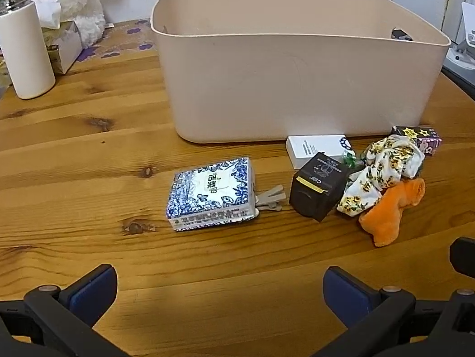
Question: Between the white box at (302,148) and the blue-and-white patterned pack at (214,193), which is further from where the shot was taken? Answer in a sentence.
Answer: As for the blue-and-white patterned pack at (214,193) and the white box at (302,148), the farther away is the white box.

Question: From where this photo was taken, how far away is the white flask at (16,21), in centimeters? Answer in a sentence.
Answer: Measured from the camera, the white flask at (16,21) is 34.2 cm away.

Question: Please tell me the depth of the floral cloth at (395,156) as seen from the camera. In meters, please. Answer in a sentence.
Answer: The distance between the lens and the floral cloth at (395,156) is 0.228 m.

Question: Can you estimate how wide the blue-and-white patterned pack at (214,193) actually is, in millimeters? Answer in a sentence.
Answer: The blue-and-white patterned pack at (214,193) measures 65 mm across.

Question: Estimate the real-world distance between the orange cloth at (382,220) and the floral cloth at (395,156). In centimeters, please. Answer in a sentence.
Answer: The straight-line distance between the orange cloth at (382,220) and the floral cloth at (395,156) is 4.8 cm.

